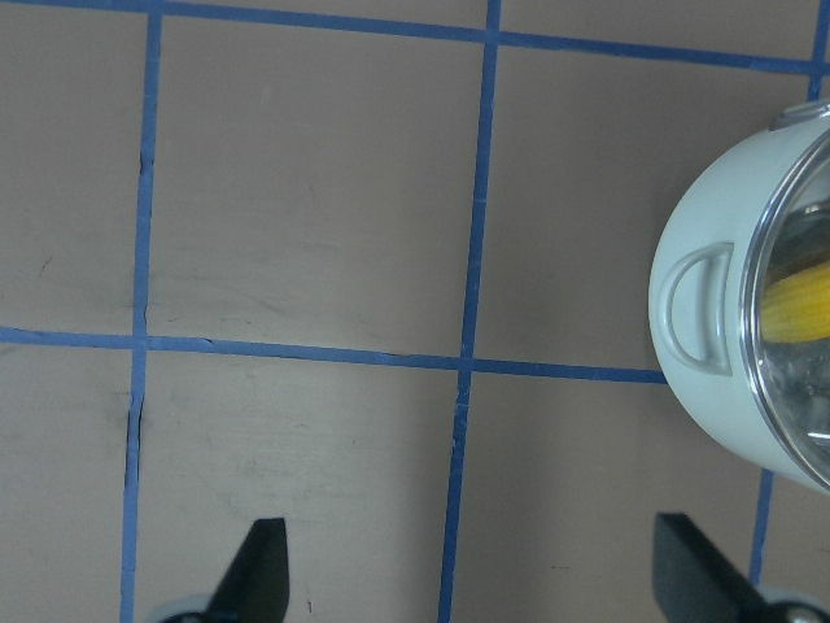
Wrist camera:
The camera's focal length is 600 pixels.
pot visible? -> yes
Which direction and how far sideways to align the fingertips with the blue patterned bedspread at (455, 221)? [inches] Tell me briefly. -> No blue patterned bedspread in view, so I can't say.
